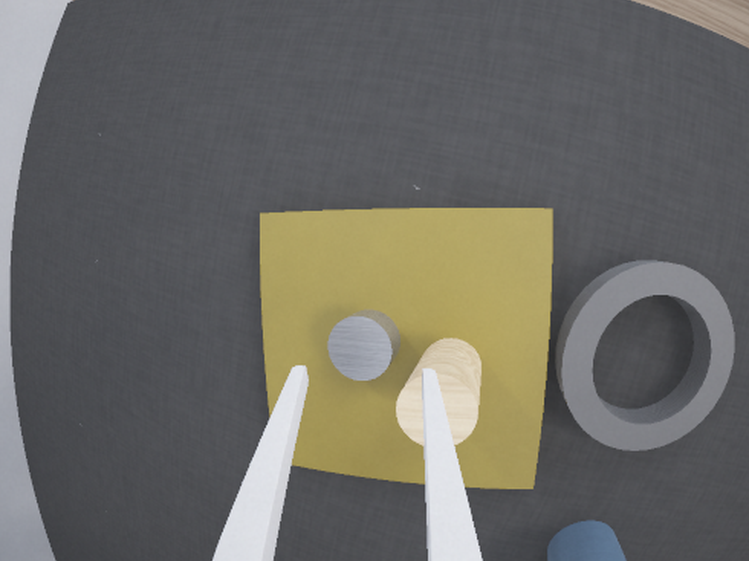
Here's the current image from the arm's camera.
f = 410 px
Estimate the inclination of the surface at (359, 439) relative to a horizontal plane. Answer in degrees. 0°
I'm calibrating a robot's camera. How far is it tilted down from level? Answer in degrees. 73°
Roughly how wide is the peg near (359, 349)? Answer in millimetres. 36 mm
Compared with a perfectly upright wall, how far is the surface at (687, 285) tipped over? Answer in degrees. 90°
